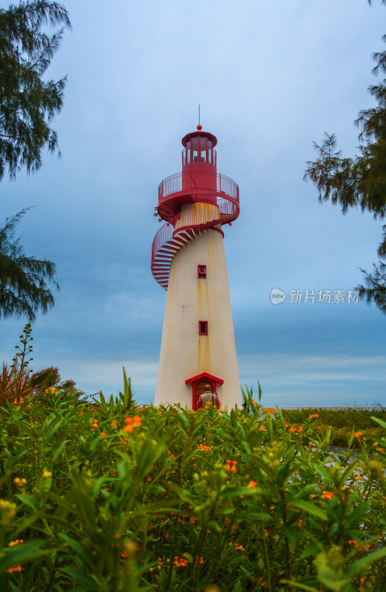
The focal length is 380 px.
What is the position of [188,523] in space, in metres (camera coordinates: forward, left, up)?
(2.04, 0.03, -1.23)

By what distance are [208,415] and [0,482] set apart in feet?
9.12

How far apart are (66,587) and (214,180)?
17.6 metres

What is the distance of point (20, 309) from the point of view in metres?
14.2

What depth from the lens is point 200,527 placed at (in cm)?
180

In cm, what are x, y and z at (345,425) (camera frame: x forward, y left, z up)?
(1501, -610, -516)

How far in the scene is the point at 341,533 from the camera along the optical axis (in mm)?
1231

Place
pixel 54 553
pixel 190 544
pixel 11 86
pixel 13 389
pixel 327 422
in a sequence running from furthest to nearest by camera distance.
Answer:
pixel 327 422
pixel 11 86
pixel 13 389
pixel 190 544
pixel 54 553

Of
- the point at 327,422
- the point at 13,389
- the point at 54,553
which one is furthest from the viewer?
the point at 327,422

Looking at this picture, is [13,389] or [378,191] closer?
[13,389]

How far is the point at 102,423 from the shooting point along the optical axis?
2.25m

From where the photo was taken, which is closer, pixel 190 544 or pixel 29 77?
pixel 190 544

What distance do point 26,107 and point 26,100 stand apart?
0.25 metres

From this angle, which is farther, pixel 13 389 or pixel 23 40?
pixel 23 40

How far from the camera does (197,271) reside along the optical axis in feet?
56.7

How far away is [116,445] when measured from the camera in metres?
2.30

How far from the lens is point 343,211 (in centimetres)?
1585

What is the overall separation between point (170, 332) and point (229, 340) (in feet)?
8.80

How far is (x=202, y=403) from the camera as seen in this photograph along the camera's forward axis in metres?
9.92

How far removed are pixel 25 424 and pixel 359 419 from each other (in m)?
15.4

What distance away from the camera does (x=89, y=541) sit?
104 cm

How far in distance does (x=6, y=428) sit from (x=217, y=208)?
17004mm

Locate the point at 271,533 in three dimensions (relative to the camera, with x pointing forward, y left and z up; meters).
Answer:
(1.94, -0.40, -1.23)
